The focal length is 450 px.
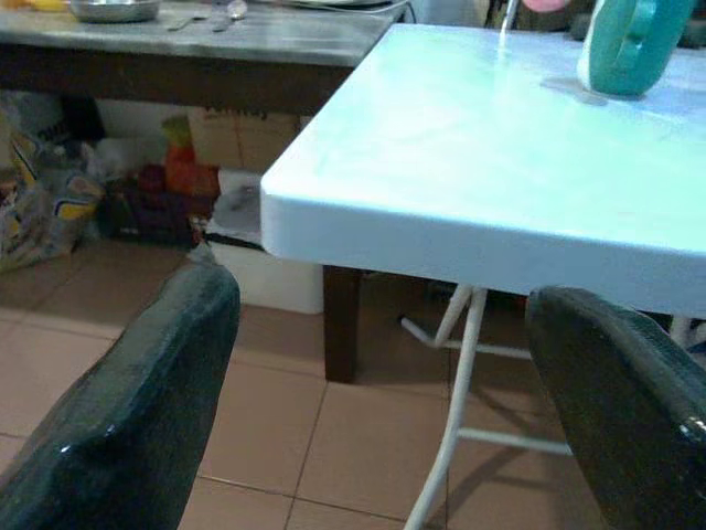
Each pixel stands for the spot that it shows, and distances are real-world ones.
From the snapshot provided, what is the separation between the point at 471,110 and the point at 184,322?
38.0 centimetres

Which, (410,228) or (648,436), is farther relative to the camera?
(410,228)

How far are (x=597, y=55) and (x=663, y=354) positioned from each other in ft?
1.543

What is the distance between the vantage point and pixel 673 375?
0.064 meters

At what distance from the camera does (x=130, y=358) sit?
6.4cm

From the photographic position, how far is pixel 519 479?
87.0cm

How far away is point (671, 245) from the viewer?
0.735 ft

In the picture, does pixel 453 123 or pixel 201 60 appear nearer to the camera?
pixel 453 123

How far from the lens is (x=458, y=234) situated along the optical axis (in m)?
0.238

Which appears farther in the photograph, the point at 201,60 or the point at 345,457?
the point at 345,457

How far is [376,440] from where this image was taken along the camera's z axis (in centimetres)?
93.2

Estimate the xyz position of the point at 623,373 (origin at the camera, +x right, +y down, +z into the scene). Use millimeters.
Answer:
(42, 17, 70)

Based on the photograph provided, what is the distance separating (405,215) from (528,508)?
817 millimetres

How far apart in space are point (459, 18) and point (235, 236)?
0.818m

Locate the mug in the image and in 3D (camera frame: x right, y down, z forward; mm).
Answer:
(628, 44), at (247, -197, 406)

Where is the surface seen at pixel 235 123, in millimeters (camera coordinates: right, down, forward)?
(-322, -371, 1194)

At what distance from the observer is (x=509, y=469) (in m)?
0.885

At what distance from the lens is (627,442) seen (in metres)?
0.068
